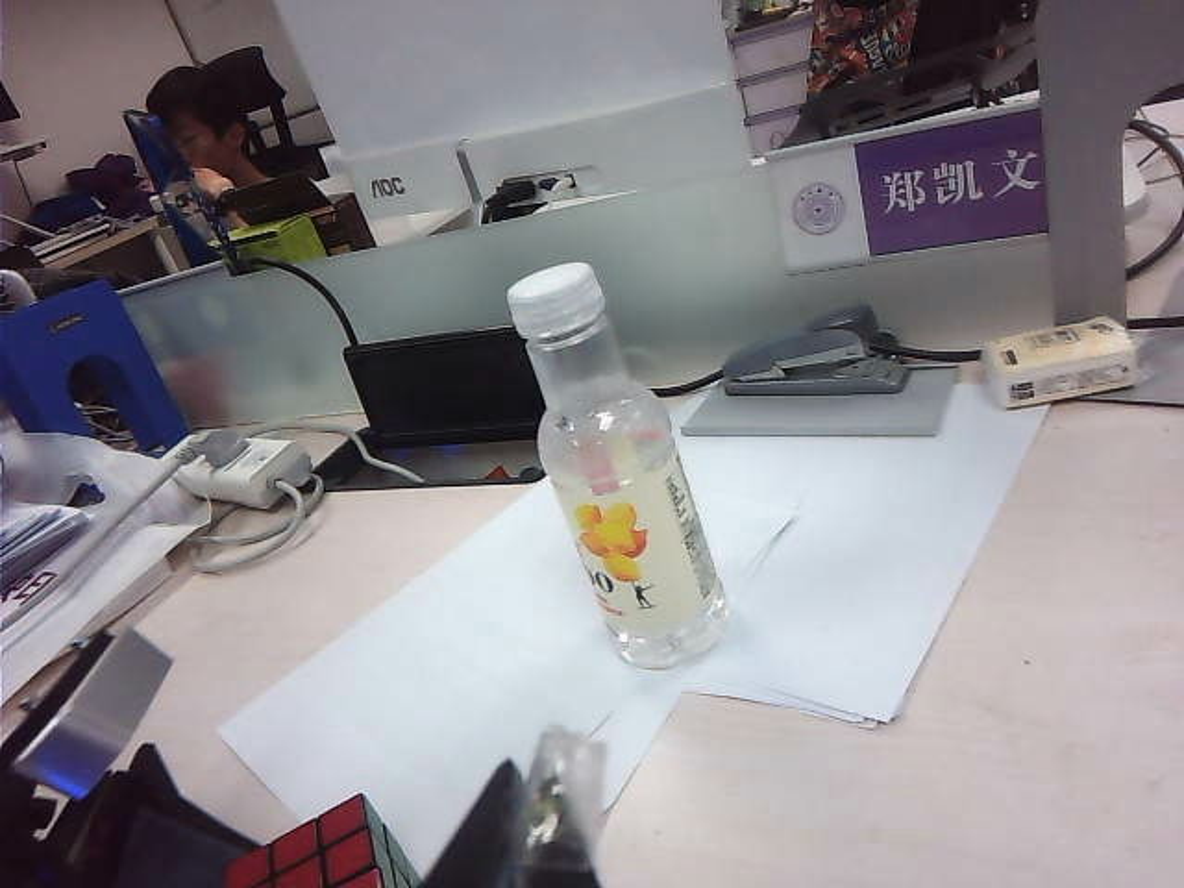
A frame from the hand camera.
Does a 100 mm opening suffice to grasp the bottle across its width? Yep.
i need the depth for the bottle 373 mm.
